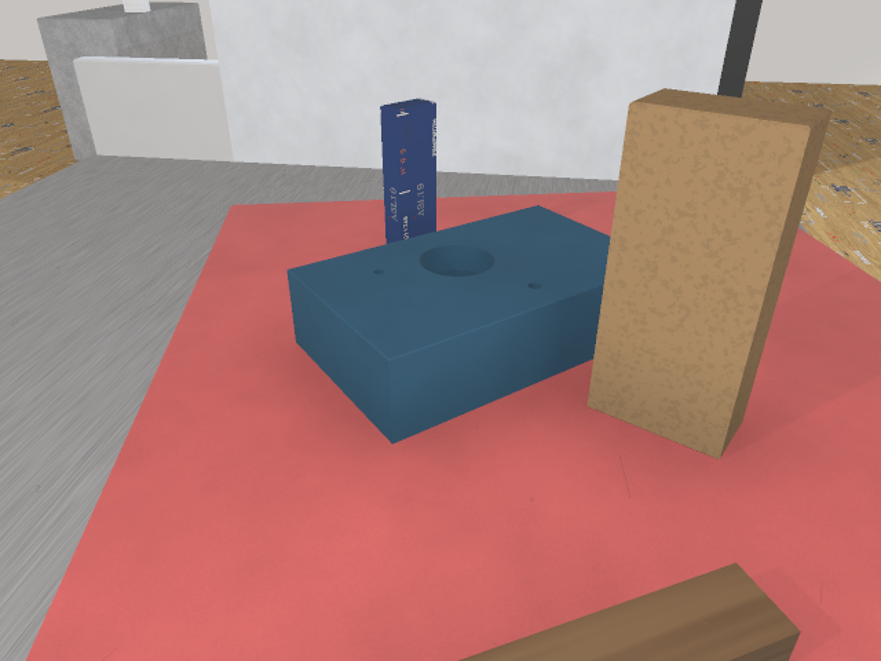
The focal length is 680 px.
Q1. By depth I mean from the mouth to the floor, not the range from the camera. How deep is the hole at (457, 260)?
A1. Around 1.2 cm

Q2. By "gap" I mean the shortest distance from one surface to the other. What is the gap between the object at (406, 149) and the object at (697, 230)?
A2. Around 13.4 cm

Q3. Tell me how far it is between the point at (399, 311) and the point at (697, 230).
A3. Around 10.5 cm

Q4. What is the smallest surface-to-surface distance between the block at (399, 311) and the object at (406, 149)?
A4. Around 3.5 cm

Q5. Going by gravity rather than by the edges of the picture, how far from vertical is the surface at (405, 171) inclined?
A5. Around 0°

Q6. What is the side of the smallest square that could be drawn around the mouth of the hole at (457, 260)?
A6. Around 3.2 cm

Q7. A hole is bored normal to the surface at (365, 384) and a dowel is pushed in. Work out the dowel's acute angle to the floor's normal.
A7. Around 90°

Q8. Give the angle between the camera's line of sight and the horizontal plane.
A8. Around 31°

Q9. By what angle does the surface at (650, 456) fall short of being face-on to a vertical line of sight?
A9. Around 0°

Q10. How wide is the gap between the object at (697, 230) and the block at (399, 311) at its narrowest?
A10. Around 1.5 cm

